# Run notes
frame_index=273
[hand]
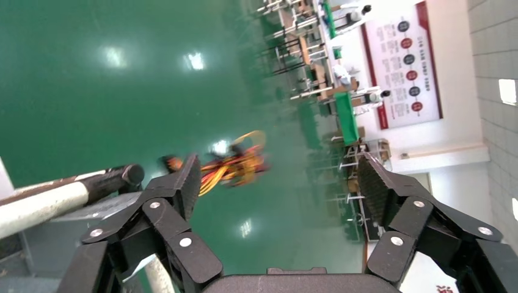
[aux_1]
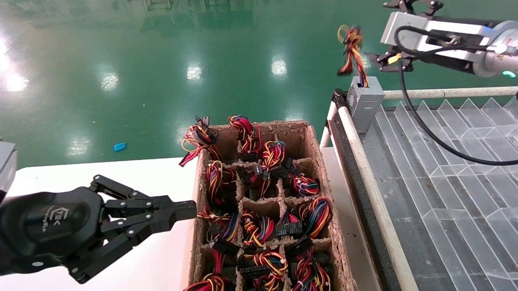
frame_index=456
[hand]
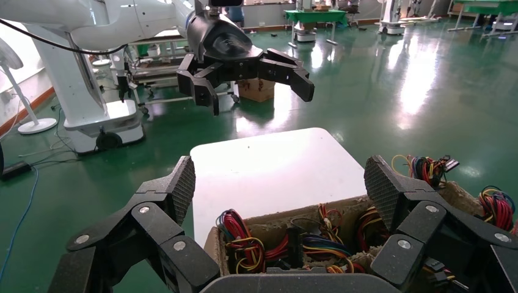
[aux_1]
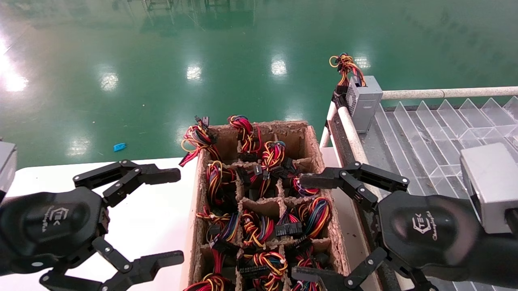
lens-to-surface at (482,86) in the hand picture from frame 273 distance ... 4.81 meters
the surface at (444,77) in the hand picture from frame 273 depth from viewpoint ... 5.22 meters
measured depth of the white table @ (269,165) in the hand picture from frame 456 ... 0.94 meters
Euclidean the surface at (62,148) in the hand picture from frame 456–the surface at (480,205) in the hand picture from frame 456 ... 2.52 meters
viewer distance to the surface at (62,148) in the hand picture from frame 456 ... 2.07 meters
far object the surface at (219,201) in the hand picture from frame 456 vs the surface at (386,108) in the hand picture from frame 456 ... the surface at (386,108) in the hand picture from frame 456
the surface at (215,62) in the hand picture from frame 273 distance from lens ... 2.19 meters
